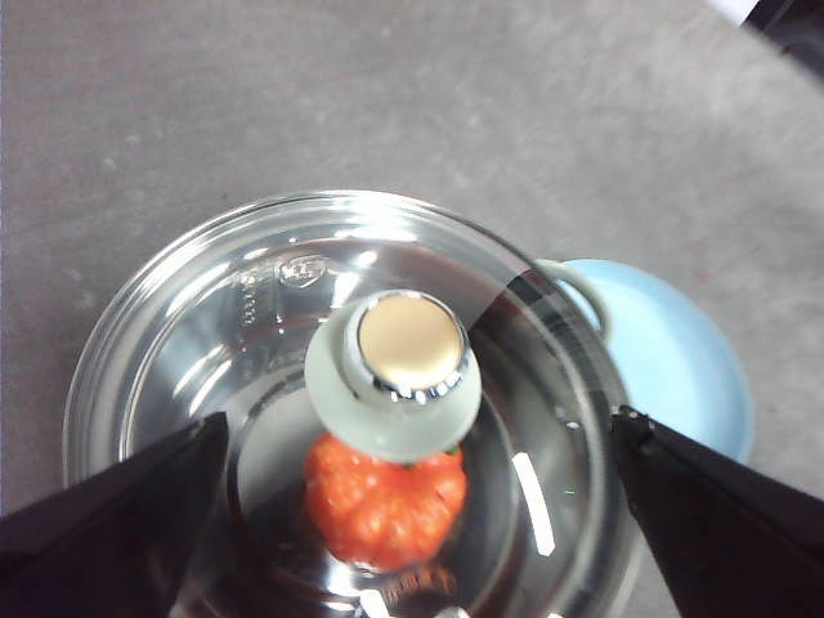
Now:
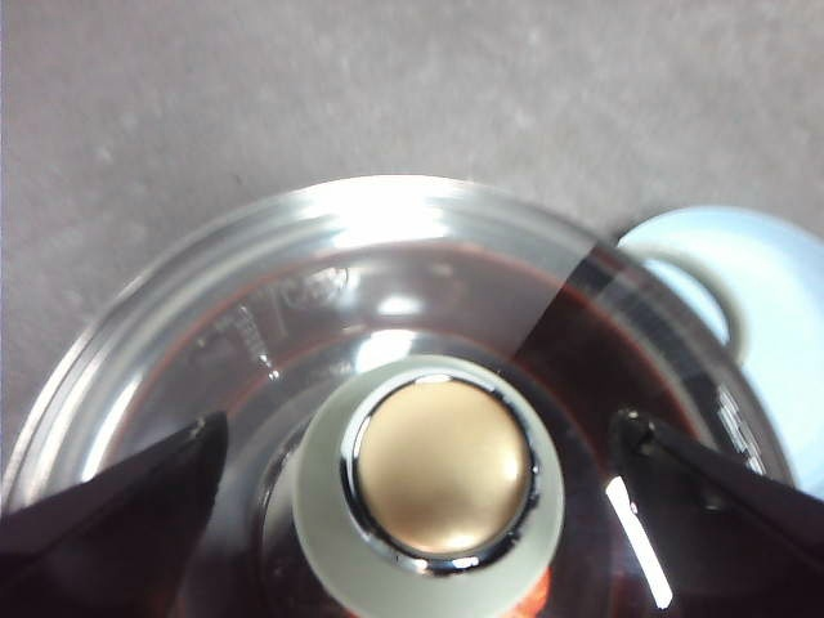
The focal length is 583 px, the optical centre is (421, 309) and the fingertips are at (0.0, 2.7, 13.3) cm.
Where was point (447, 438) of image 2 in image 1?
[413, 327]
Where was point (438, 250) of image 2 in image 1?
[401, 250]
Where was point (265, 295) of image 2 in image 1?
[266, 270]
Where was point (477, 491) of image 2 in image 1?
[429, 357]
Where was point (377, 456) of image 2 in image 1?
[370, 333]
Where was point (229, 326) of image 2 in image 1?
[238, 289]
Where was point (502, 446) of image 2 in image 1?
[446, 335]
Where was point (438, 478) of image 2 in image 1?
[406, 348]
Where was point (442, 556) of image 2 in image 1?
[407, 389]
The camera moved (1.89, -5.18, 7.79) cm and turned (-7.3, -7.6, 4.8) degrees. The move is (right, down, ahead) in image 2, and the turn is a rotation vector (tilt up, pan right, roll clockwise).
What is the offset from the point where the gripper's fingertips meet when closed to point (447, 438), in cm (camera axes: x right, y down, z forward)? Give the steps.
Match in image 1: (413, 327)
Lens distortion: small
Corrected for the turn = (413, 327) rotated by (7.3, 7.6, -4.8) degrees = (489, 250)
Parallax in y = 250 - 438 = -188 px
Pixels from centre = 250 - 309 = -59 px
Depth = (focal length * move down - pixels from centre * move ahead) / parallax = (583 * (-5.18) - (-59) * 7.79) / (-188) = (-3019.94 - (-459.61)) / (-188) = -2560.33 / (-188) = 13.6 cm
Right of the camera = (x - centre x) * depth / focal length = (447 - 421) * 13.6 / 583 = 0.6 cm
Down from the camera = (y - centre y) * depth / focal length = (438 - 309) * 13.6 / 583 = 3.0 cm
From the fingertips = (right, down, depth) - fingertips = (0.6, 3.0, 13.6) - (0.0, 2.7, 13.3) = (0.6, 0.3, 0.3) cm
If I closed now, would that point be between the fingertips? yes
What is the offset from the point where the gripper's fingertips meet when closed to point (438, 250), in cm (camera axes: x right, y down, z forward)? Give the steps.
Match in image 1: (401, 250)
Lens distortion: small
Corrected for the turn = (401, 250) rotated by (7.3, 7.6, -4.8) degrees = (471, 172)
Parallax in y = 172 - 250 = -78 px
Pixels from centre = 172 - 309 = -137 px
Depth = (focal length * move down - pixels from centre * move ahead) / parallax = (583 * (-5.18) - (-137) * 7.79) / (-78) = (-3019.94 - (-1067.23)) / (-78) = -1952.71 / (-78) = 25.0 cm
Right of the camera = (x - centre x) * depth / focal length = (438 - 421) * 25.0 / 583 = 0.7 cm
Down from the camera = (y - centre y) * depth / focal length = (250 - 309) * 25.0 / 583 = -2.5 cm
From the fingertips = (right, down, depth) - fingertips = (0.7, -2.5, 25.0) - (0.0, 2.7, 13.3) = (0.7, -5.2, 11.7) cm
If I closed now, would that point be between the fingertips? no
